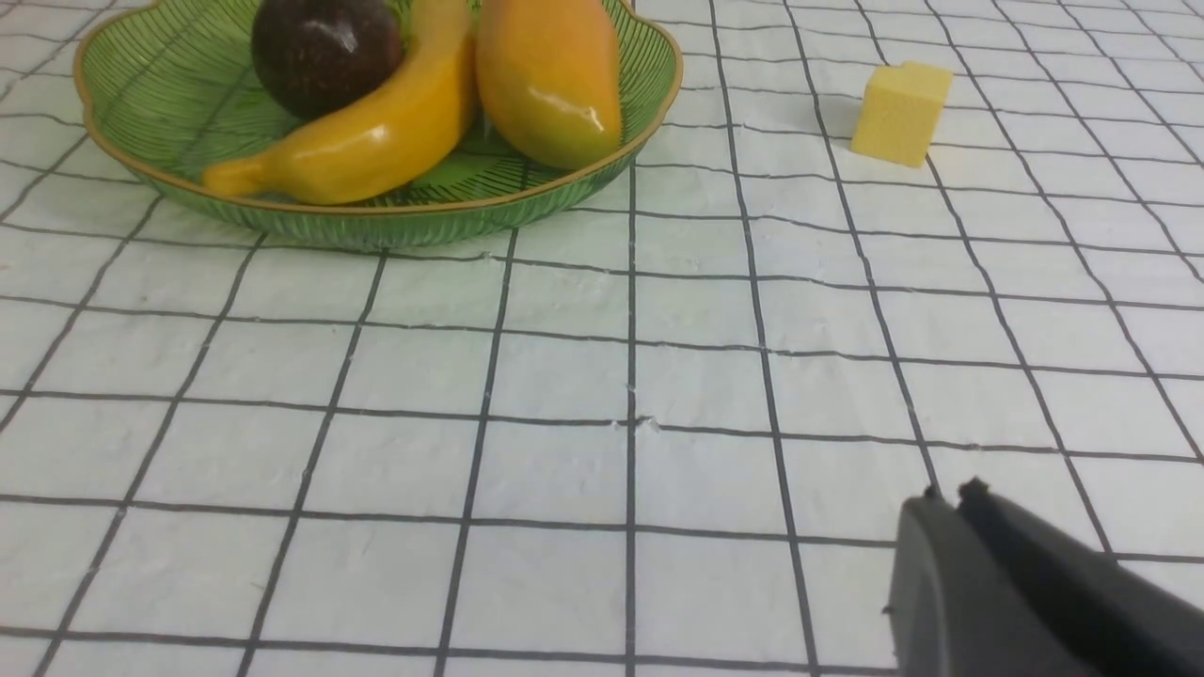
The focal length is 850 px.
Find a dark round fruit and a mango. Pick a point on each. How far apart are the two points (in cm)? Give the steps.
Dark round fruit: pixel (324, 40), depth ≈ 36.0 cm
Mango: pixel (546, 39), depth ≈ 36.2 cm
Difference across the image ≈ 9.3 cm
Depth difference = 36.2 - 36.0 = 0.2 cm
Distance = √(difference across the image² + depth difference²) = √(9.3² + 0.2²) = 9.3 cm
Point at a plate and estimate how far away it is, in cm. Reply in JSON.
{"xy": [182, 114], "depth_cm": 40.0}
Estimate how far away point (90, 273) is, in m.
0.32
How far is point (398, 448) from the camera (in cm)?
27.4
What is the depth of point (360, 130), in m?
0.34
